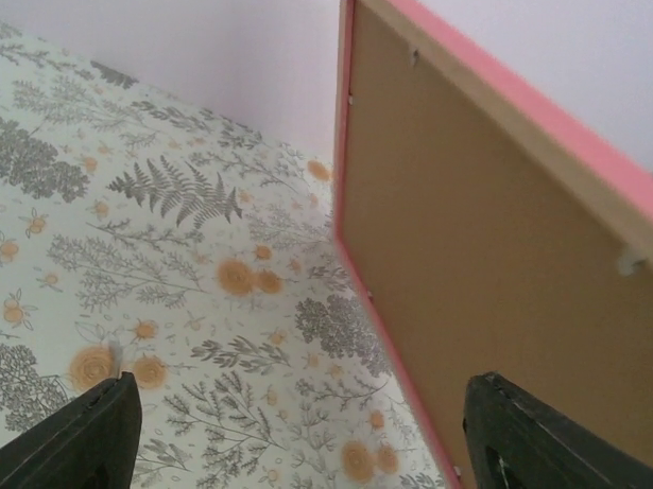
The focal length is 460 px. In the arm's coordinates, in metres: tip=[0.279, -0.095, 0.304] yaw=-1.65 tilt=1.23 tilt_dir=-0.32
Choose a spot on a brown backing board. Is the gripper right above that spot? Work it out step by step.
Brown backing board: pixel (483, 252)
Where the gripper would land: below the picture
Gap right in the picture ≈ 0.143 m
Gap up in the picture ≈ 0.124 m
Picture right, in the arm's axes = (cos(yaw), sin(yaw)) = (cos(-1.65), sin(-1.65)) = (-0.079, -0.997)
Picture up, in the arm's axes = (-sin(yaw), cos(yaw)) = (0.997, -0.079)
Move = gap right × picture right + gap up × picture up = 0.143 × (-0.079, -0.997) + 0.124 × (0.997, -0.079) = (0.112, -0.152) m
Target = tip + move = (0.279, -0.095) + (0.112, -0.152) = (0.391, -0.247) m
Length of the move = √(0.112² + (-0.152)²) = 0.189 m
Lined up (within 0.02 m)? 0.189 ≥ 0.02, so no
